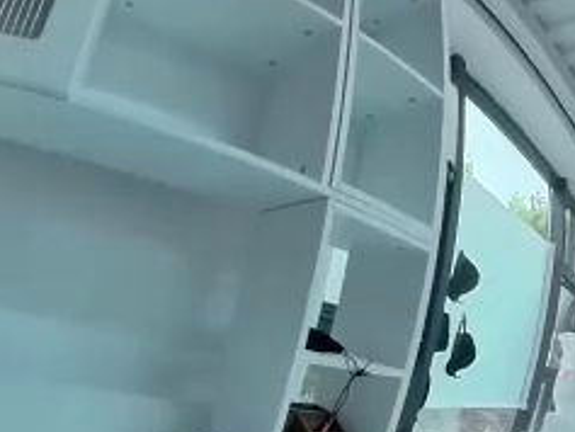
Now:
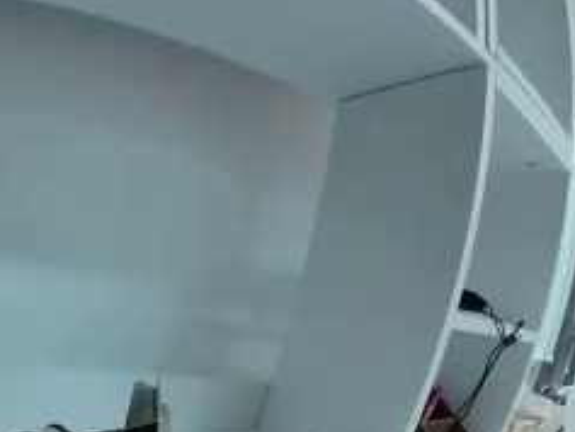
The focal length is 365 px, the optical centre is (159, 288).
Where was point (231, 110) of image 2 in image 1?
[185, 216]
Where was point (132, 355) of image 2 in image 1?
[106, 379]
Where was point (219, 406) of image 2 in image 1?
[169, 419]
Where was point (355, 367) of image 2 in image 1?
[249, 389]
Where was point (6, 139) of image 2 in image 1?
[34, 234]
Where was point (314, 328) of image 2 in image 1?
[230, 366]
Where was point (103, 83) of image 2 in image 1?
[98, 200]
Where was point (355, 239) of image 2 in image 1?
[254, 307]
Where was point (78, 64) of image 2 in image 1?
[83, 186]
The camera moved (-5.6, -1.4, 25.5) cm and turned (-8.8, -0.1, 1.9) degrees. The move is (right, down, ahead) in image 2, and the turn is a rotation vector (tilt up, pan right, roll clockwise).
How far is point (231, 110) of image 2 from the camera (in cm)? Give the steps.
In image 1: (185, 216)
Lens distortion: too large to triangulate
Depth by eye ~ 52.4 cm
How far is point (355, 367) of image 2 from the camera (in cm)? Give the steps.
In image 1: (249, 389)
Lens distortion: too large to triangulate
Depth by eye ~ 37.5 cm
